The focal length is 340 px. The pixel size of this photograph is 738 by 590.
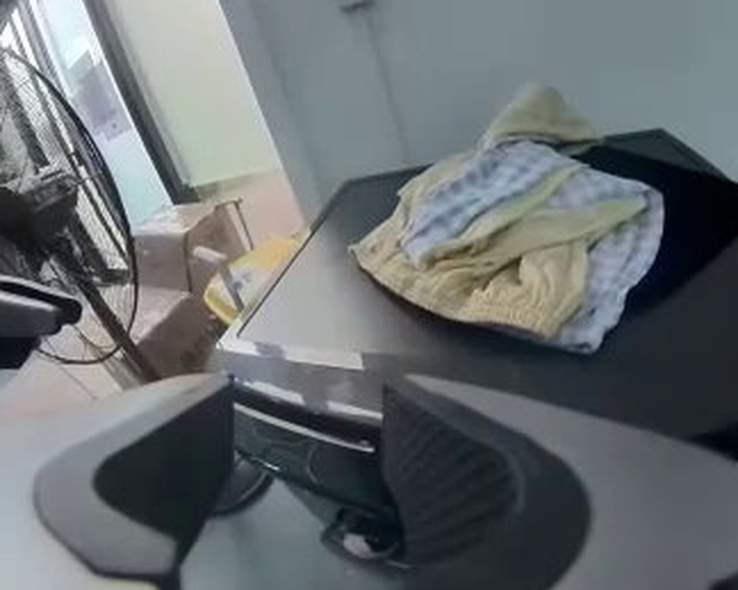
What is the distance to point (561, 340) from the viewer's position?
25.0 cm

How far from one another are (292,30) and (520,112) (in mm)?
646

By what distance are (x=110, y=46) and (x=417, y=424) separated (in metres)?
1.977

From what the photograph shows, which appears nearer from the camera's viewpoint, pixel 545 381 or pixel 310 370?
pixel 545 381

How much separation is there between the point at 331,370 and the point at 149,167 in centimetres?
190.4

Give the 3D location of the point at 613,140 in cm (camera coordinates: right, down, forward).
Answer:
(40.2, -22.1, 46.6)

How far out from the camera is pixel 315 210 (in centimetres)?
104.8

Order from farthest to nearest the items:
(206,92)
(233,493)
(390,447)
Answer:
(206,92) > (233,493) > (390,447)

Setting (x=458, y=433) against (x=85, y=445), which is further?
(x=458, y=433)

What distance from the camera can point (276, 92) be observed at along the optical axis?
2.647 feet

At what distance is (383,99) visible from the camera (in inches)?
30.19

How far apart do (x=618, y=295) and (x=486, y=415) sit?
0.816 feet

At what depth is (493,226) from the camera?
31.9 centimetres

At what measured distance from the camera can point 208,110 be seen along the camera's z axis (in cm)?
126.1

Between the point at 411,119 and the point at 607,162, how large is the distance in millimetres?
500

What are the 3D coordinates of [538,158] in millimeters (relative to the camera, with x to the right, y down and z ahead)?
(199, -146, 360)

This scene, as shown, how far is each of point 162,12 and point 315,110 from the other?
100.0 cm

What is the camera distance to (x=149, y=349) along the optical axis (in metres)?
1.095

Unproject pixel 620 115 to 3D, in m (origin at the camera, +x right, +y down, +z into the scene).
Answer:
(0.590, -0.366, 0.638)

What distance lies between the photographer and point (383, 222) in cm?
49.5

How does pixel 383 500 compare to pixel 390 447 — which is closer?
pixel 390 447

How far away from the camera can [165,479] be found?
6.9 cm

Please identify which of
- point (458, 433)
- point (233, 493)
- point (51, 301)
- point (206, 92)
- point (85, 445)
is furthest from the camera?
point (206, 92)
